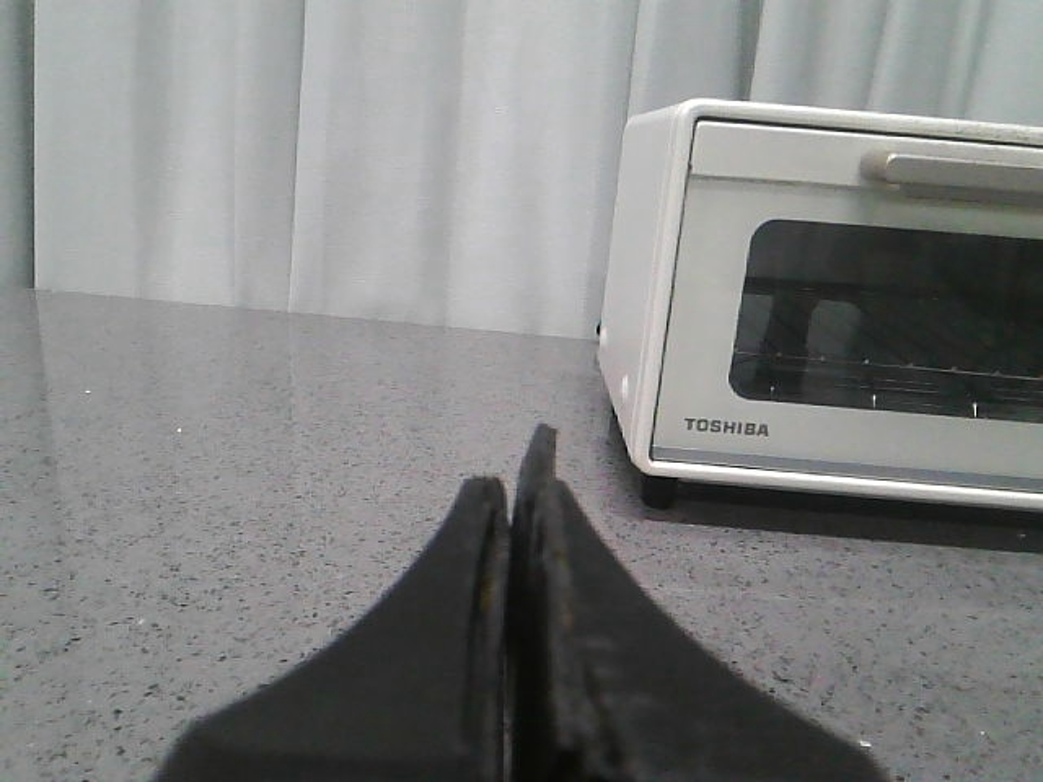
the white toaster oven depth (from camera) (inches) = 15
